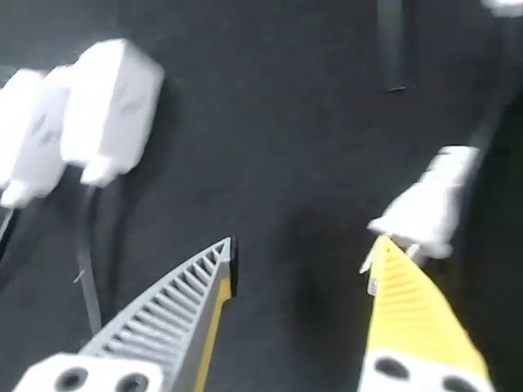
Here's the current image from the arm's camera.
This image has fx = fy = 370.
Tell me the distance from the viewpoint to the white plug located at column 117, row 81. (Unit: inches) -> ~6.4 in
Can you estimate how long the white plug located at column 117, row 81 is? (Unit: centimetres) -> ~6.5 cm
